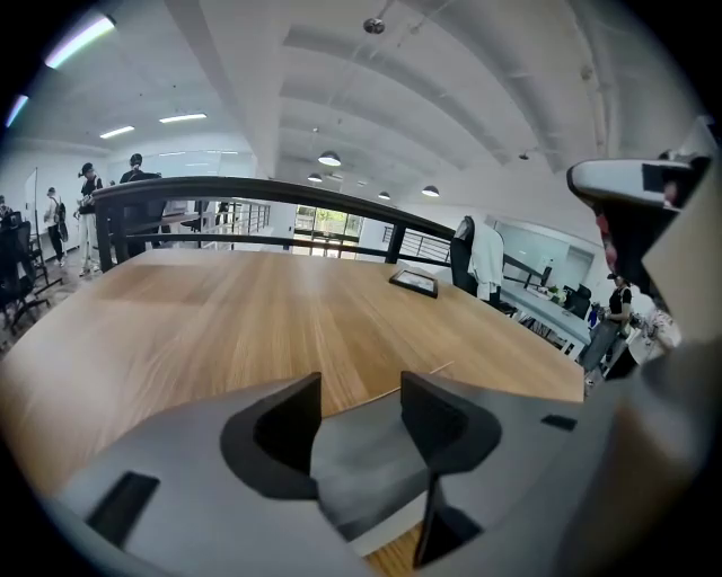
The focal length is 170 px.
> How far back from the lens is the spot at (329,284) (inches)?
16.1 inches
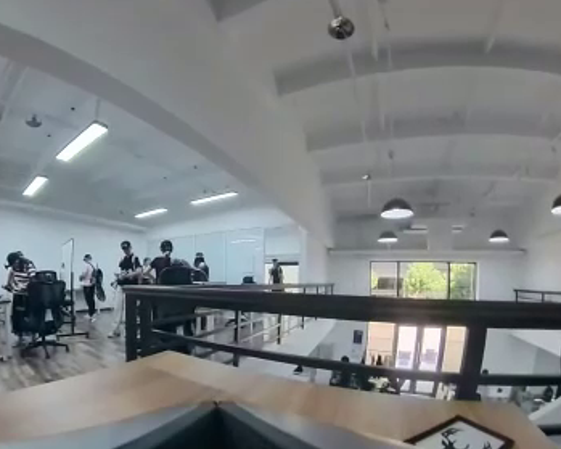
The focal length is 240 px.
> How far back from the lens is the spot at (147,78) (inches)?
52.7 inches
